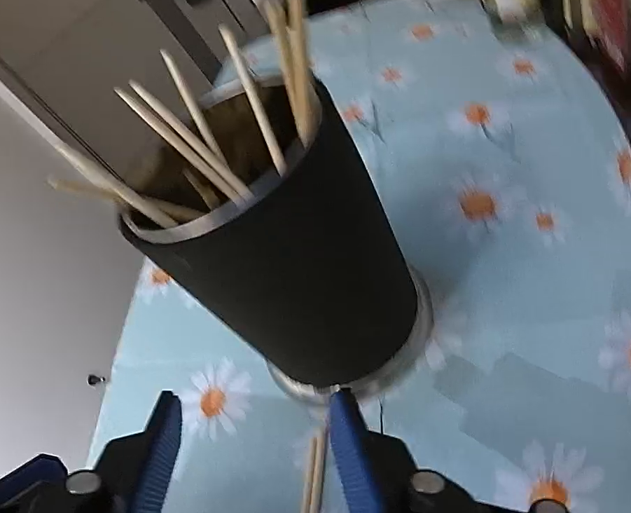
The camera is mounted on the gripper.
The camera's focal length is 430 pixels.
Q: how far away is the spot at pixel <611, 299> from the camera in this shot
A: 8.7 inches
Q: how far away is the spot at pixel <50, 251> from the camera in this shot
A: 54.9 inches
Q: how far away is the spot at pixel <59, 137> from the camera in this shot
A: 56.4 inches
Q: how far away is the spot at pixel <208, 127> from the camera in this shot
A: 8.4 inches
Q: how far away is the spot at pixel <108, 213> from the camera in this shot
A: 67.1 inches
